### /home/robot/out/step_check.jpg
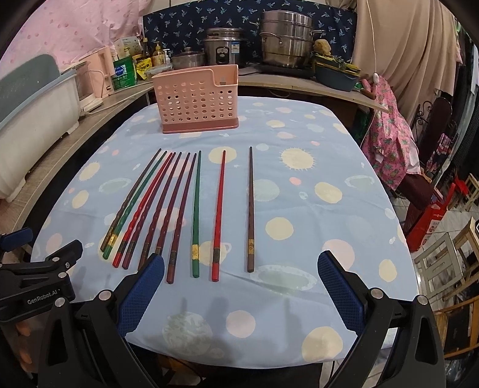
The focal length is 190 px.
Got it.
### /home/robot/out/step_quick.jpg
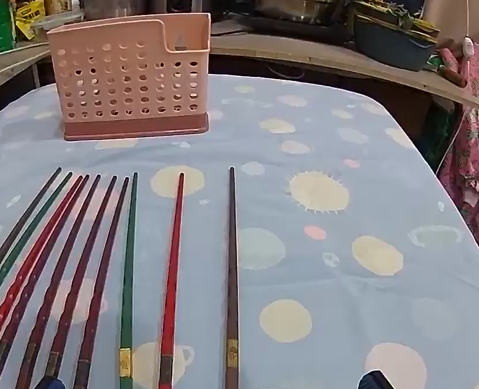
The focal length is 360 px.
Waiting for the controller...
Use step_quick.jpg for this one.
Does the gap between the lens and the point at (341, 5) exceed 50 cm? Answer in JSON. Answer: {"estimate": true}
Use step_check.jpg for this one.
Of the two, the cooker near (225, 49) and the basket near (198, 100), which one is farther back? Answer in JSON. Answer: {"estimate": "cooker"}
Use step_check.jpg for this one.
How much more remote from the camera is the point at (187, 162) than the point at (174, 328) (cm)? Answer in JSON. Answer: {"estimate_cm": 18.4}
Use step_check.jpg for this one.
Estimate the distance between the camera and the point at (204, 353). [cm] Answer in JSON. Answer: {"estimate_cm": 13.3}
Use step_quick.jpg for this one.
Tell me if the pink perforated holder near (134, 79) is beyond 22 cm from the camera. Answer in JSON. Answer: {"estimate": true}
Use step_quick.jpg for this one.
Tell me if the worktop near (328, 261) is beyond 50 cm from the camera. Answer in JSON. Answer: {"estimate": false}
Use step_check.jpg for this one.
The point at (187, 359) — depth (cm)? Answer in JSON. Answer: {"estimate_cm": 12.6}
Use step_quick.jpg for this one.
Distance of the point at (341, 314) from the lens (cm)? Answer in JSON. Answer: {"estimate_cm": 23.4}
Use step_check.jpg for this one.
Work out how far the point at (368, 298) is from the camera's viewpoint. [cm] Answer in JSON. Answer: {"estimate_cm": 5.9}
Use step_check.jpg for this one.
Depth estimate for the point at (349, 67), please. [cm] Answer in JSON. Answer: {"estimate_cm": 59.8}
